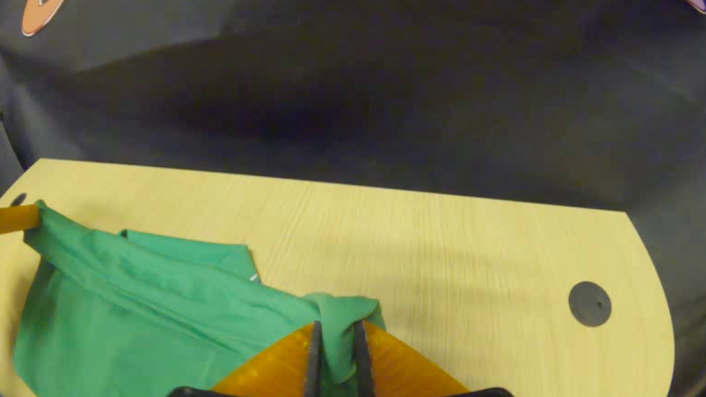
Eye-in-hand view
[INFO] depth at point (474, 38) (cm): 20
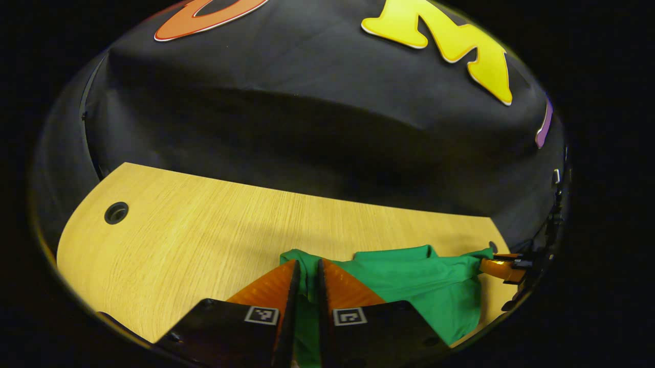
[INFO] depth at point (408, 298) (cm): 13
